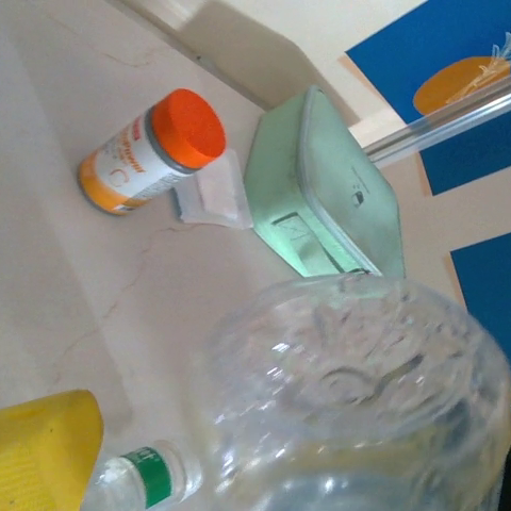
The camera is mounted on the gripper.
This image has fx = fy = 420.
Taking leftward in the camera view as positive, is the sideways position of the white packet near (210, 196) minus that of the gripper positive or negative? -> positive
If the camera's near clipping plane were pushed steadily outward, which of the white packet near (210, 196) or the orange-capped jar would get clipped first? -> the orange-capped jar
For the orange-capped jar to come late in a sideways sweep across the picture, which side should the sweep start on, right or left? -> right
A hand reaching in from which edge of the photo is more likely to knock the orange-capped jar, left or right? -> left
